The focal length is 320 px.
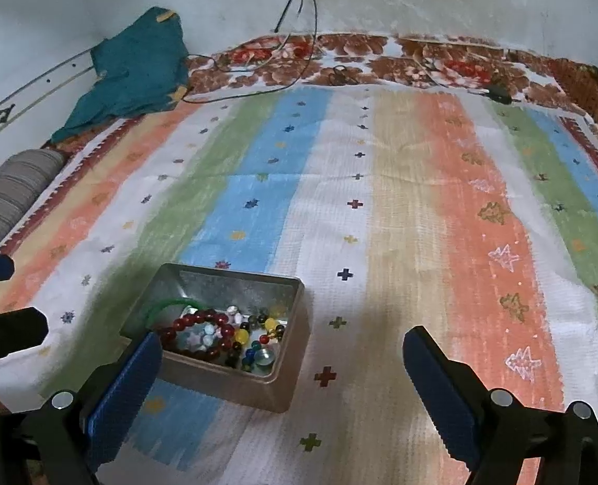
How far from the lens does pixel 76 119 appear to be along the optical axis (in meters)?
0.801

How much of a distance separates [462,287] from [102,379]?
328mm

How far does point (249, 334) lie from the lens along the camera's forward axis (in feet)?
0.994

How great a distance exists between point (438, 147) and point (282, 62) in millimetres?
640

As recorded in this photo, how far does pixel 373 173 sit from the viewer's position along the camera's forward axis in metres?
0.458

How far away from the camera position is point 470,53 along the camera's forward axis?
0.767m

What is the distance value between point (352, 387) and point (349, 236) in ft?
0.601

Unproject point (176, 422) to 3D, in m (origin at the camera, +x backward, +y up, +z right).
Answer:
(-0.230, -0.154, -0.104)

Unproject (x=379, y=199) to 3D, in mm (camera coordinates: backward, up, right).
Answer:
(-415, 57, 106)

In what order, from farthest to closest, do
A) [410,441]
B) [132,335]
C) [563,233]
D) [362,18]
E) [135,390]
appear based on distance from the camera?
[362,18] → [563,233] → [132,335] → [410,441] → [135,390]

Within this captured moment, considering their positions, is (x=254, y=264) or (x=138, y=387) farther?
(x=254, y=264)

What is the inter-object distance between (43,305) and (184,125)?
1.684 ft

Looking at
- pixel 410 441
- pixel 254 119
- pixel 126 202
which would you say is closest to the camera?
pixel 410 441

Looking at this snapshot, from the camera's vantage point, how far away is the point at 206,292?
309 millimetres

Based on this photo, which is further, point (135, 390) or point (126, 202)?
point (126, 202)

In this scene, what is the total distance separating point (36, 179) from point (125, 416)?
0.829 m

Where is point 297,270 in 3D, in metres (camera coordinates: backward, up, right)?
(-0.352, -0.031, -0.001)

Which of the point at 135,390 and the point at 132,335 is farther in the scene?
the point at 132,335

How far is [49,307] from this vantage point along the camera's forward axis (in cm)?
33.8

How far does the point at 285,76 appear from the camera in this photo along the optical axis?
33.00 inches

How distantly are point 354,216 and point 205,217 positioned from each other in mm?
205

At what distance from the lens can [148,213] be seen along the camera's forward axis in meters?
0.462

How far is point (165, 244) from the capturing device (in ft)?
1.328
